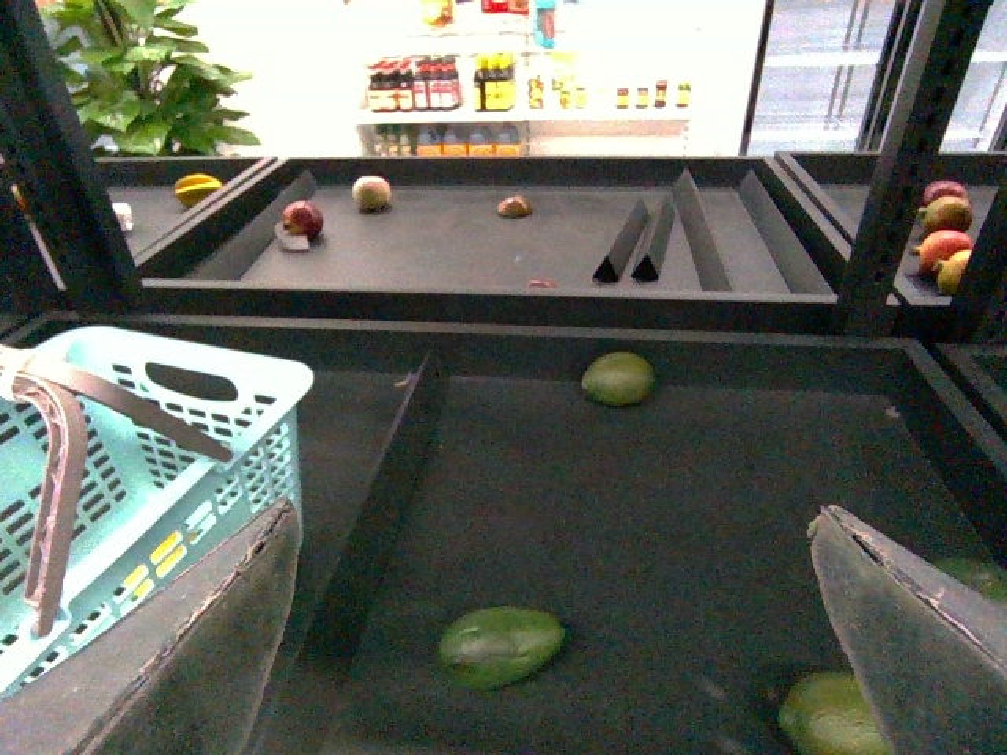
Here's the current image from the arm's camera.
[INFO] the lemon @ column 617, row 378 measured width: 8.8 centimetres
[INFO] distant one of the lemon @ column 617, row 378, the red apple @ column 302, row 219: the red apple
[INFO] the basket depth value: 37.4 centimetres
